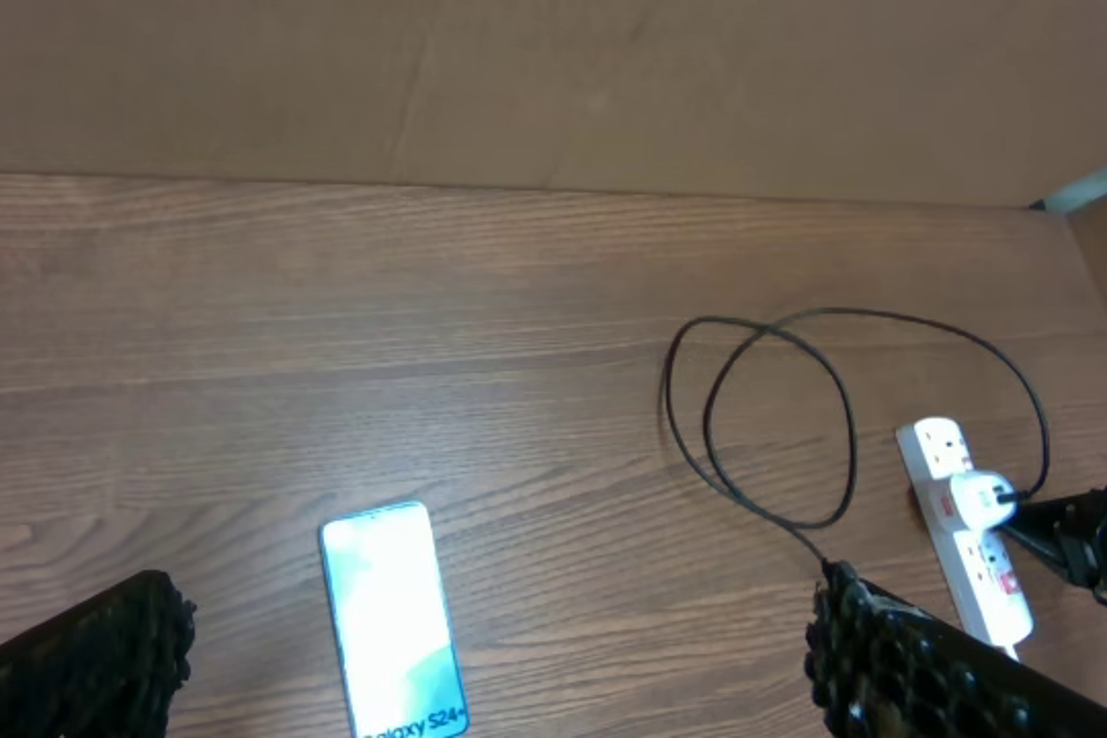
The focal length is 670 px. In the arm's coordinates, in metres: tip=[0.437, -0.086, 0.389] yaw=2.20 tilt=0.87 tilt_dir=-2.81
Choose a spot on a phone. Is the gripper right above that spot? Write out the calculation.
Phone: pixel (406, 698)
Spot straight below the gripper: (309, 615)
Gap right in the picture ≈ 0.067 m
Gap up in the picture ≈ -0.050 m
Picture right, in the arm's axes = (cos(yaw), sin(yaw)) = (cos(2.20), sin(2.20)) = (-0.589, 0.808)
Picture up, in the arm's axes = (-sin(yaw), cos(yaw)) = (-0.808, -0.589)
Move = gap right × picture right + gap up × picture up = 0.067 × (-0.589, 0.808) + (-0.050) × (-0.808, -0.589) = (0.001, 0.084) m
Target = tip + move = (0.437, -0.086) + (0.001, 0.084) = (0.438, -0.002) m
Length of the move = √(0.001² + 0.084²) = 0.084 m
Lined up (within 0.02 m)? 0.084 ≥ 0.02, so no
